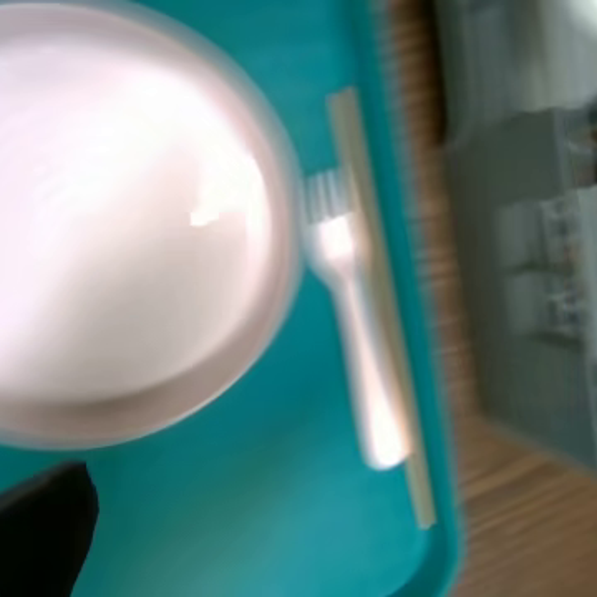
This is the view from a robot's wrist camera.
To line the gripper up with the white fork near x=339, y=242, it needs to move 7 mm left.
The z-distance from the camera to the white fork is 274 mm.
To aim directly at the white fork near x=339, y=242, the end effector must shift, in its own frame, down.
